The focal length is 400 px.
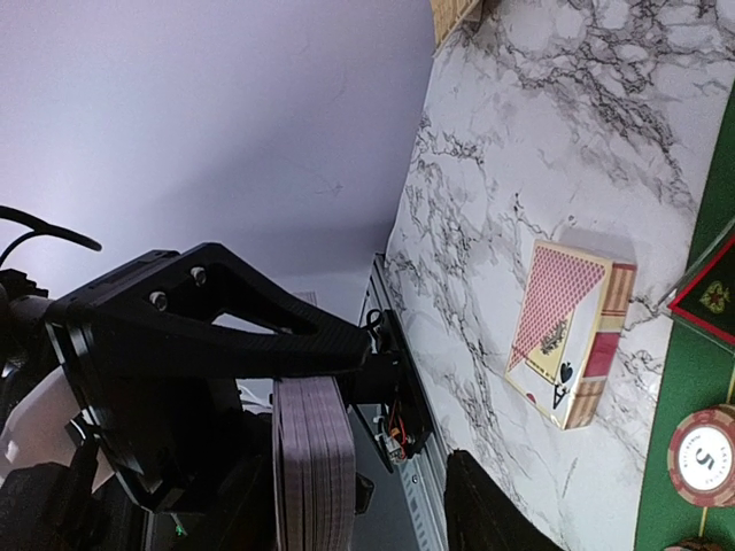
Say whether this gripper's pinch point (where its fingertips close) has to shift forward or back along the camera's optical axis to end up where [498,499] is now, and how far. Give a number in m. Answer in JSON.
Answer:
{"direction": "back", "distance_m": 0.026}

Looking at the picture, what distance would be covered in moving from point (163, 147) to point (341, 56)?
26.3cm

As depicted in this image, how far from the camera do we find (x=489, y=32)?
0.989ft

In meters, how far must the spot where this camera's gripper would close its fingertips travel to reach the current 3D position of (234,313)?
0.072

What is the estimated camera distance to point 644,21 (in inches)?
5.54

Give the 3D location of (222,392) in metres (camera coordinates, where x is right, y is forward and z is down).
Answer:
(-0.061, 0.164, 0.053)

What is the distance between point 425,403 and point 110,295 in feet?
1.166

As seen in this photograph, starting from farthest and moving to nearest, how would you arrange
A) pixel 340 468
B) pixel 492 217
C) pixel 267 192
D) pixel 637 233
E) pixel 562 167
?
pixel 267 192
pixel 492 217
pixel 562 167
pixel 637 233
pixel 340 468

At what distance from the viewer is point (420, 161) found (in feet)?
1.522

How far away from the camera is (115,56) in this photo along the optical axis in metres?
0.383

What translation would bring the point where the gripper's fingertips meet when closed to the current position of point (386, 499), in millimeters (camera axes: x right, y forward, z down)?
(37, 386, 258)

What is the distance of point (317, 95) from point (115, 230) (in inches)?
14.14

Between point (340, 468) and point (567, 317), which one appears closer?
point (340, 468)

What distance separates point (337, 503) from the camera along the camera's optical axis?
80 mm

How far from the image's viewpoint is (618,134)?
172mm

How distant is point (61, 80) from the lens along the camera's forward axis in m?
0.380

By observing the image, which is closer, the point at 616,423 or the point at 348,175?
the point at 616,423

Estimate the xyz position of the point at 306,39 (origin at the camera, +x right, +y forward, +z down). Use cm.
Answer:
(-6.4, 42.7, -28.7)

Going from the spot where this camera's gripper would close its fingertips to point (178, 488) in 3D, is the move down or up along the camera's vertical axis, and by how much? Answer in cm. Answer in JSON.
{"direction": "down", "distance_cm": 3.7}

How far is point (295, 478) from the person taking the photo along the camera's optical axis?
7.7 cm

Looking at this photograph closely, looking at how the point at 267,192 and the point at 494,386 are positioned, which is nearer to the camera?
the point at 494,386

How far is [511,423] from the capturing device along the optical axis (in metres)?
0.250

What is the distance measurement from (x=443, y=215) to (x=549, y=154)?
0.552 ft

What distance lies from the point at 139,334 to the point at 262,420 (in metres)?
0.097

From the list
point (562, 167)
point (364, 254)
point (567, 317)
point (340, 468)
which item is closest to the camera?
point (340, 468)

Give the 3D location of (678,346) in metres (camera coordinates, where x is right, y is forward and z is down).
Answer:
(0.139, 0.131, 0.032)

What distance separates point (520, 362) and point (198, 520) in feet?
0.625
